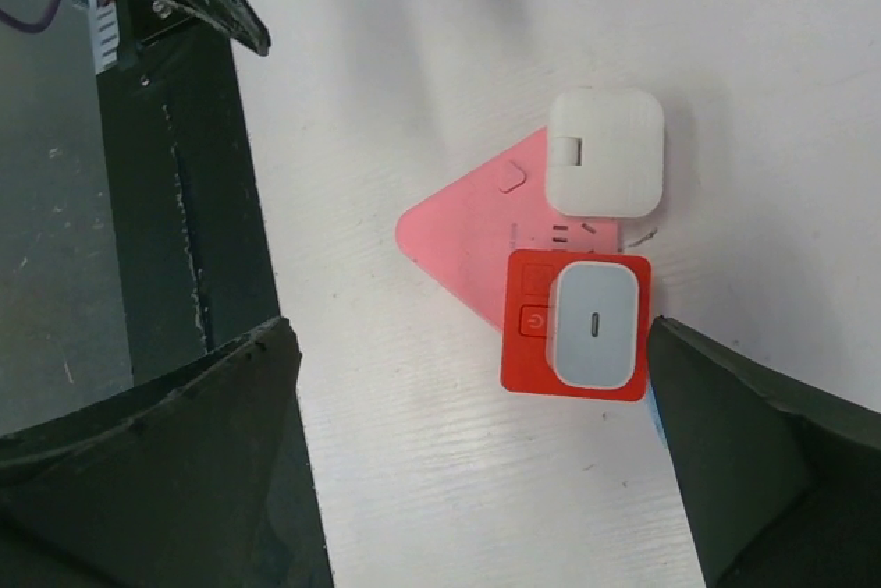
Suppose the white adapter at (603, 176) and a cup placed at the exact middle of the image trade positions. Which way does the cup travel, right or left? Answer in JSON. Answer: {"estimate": "right"}
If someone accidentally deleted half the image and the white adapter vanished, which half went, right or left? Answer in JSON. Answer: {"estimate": "right"}
